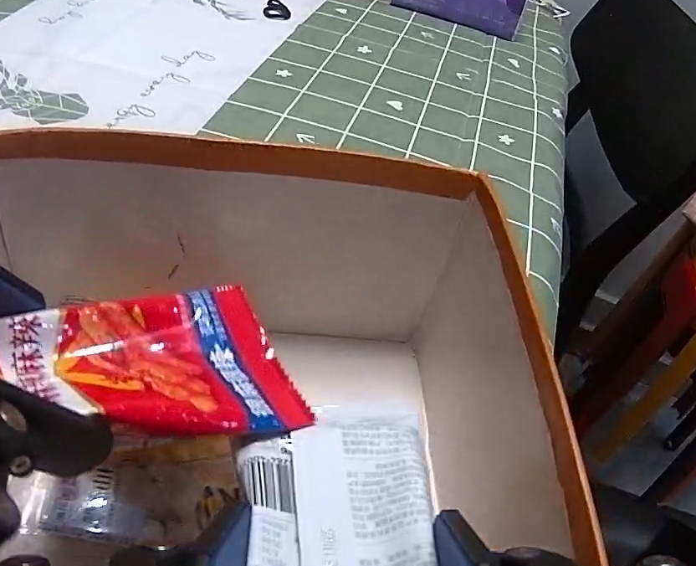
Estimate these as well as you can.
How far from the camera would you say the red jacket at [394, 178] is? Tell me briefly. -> This image doesn't seem to have a red jacket in it.
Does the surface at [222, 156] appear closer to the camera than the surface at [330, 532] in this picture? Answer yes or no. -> no
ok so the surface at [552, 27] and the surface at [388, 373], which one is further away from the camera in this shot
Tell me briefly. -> The surface at [552, 27], by depth.
